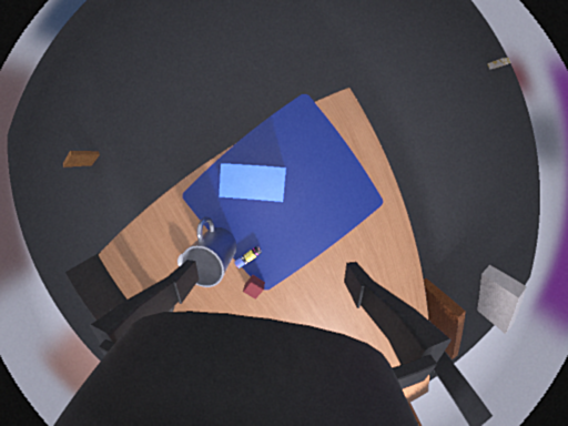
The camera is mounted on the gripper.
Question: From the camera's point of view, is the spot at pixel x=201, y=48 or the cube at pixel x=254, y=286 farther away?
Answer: spot at pixel x=201, y=48

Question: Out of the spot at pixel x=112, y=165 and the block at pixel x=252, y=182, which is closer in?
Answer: block at pixel x=252, y=182

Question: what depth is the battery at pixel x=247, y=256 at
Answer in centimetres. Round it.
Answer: 42

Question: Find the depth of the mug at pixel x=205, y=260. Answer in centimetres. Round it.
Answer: 40

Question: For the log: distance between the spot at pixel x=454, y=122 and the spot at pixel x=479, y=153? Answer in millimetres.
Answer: 502

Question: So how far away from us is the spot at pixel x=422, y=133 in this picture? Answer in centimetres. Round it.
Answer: 119

